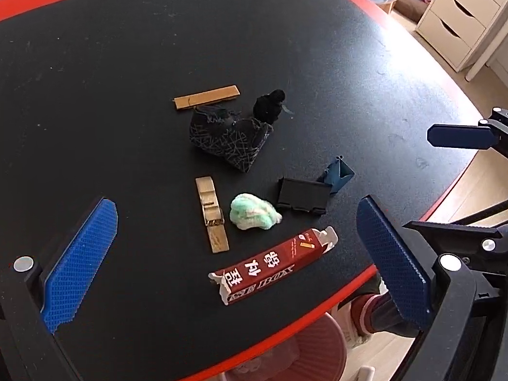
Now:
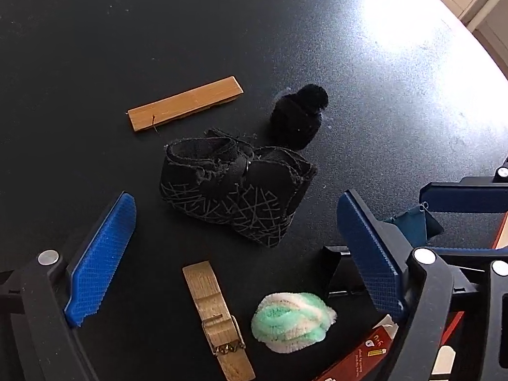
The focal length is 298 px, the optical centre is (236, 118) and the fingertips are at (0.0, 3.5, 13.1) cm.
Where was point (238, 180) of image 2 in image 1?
[228, 128]
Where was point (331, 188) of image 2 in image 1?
[288, 149]
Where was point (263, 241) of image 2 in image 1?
[240, 165]
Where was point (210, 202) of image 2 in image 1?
[213, 138]
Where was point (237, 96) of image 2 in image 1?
[236, 96]
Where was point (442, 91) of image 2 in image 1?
[390, 103]
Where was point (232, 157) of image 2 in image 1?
[226, 117]
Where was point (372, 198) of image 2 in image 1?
[315, 159]
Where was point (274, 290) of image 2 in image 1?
[244, 192]
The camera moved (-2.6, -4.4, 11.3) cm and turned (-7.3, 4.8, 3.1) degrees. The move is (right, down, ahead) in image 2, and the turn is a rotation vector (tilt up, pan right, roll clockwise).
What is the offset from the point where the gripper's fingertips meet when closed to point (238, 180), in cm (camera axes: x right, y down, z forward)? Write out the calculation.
Same point in image 1: (228, 128)
Lens distortion: small
Corrected for the turn = (228, 128) rotated by (7.3, -4.8, -3.1) degrees = (202, 91)
Shift in y = 91 - 180 = -89 px
Pixels from centre = 91 - 118 = -27 px
Depth = (focal length * move down - pixels from centre * move ahead) / shift = (298 * (-4.4) - (-27) * 11.3) / (-89) = (-1311.2 - (-305.1)) / (-89) = -1006.1 / (-89) = 11.3 cm
Right of the camera = (x - centre x) * depth / focal length = (238 - 236) * 11.3 / 298 = 0.1 cm
Down from the camera = (y - centre y) * depth / focal length = (180 - 118) * 11.3 / 298 = 2.4 cm
Offset = (right, down, depth) - fingertips = (0.1, 2.4, 11.3) - (0.0, 3.5, 13.1) = (0.1, -1.1, -1.8) cm
If I closed now, would that point be between the fingertips? maybe
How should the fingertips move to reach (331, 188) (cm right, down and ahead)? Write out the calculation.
Same point in image 1: (288, 149)
Lens distortion: small
Corrected for the turn = (288, 149) rotated by (7.3, -4.8, -3.1) degrees = (263, 109)
Shift in y = 109 - 188 = -79 px
Pixels from centre = 109 - 118 = -9 px
Depth = (focal length * move down - pixels from centre * move ahead) / shift = (298 * (-4.4) - (-9) * 11.3) / (-79) = (-1311.2 - (-101.7)) / (-79) = -1209.5 / (-79) = 15.3 cm
Right of the camera ~ 5.2 cm
Down from the camera ~ 3.8 cm
Offset = (right, down, depth) - fingertips = (5.2, 3.8, 15.3) - (0.0, 3.5, 13.1) = (5.2, 0.3, 2.2) cm
If I closed now, would that point be between the fingertips? no
